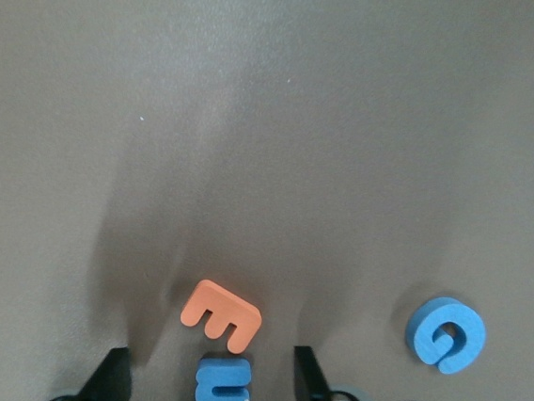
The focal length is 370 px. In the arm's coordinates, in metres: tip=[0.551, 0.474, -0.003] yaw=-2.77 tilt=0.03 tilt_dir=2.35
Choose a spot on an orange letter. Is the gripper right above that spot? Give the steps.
Orange letter: pixel (221, 314)
Where the gripper would land: (211, 359)
Error right in the image: about 0.005 m
Error up in the image: about 0.025 m
Image right, in the arm's axes = (cos(yaw), sin(yaw)) = (cos(-2.77), sin(-2.77)) = (-0.932, -0.363)
Image up, in the arm's axes = (-sin(yaw), cos(yaw)) = (0.363, -0.932)
Move = error right * image right + error up * image up = 0.005 * (-0.932, -0.363) + 0.025 * (0.363, -0.932) = (0.004, -0.025) m
Target = tip + move = (0.551, 0.474) + (0.004, -0.025) = (0.555, 0.449) m
Distance to move = sqrt(0.004^2 + (-0.025)^2) = 0.025 m
Lined up (within 0.02 m)? 0.025 >= 0.02, so no
